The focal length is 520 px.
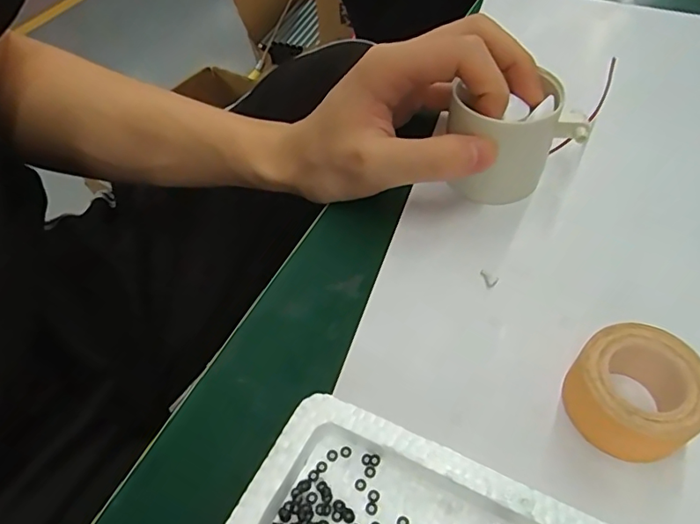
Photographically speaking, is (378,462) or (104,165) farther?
(104,165)

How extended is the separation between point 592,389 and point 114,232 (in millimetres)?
351

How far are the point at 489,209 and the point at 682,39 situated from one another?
223 mm

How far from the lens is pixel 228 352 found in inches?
8.95

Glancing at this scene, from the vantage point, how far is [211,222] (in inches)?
15.81

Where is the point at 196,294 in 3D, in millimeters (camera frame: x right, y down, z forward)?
(-119, 25, 405)

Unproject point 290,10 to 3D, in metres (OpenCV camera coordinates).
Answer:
(-0.198, -0.835, 1.725)

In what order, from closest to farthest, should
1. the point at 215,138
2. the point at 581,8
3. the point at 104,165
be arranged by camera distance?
the point at 215,138, the point at 104,165, the point at 581,8

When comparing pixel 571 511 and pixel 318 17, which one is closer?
pixel 571 511

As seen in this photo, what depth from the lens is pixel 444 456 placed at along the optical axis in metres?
0.17

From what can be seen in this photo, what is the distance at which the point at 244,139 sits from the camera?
0.30 metres

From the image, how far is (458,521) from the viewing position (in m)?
0.17

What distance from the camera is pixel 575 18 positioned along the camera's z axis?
0.39m

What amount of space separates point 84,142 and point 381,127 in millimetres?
199

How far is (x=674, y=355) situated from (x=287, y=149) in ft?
0.67

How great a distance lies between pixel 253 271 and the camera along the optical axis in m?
0.40

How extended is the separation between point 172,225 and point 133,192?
1.55 inches

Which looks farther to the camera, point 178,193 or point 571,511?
point 178,193

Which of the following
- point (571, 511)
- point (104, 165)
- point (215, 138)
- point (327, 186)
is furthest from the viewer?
point (104, 165)

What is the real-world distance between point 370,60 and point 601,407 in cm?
18.4

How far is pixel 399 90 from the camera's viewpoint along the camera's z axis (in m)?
0.25

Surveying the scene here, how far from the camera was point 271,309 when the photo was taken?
9.42 inches

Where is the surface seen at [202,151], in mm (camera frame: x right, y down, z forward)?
(-88, -66, 311)
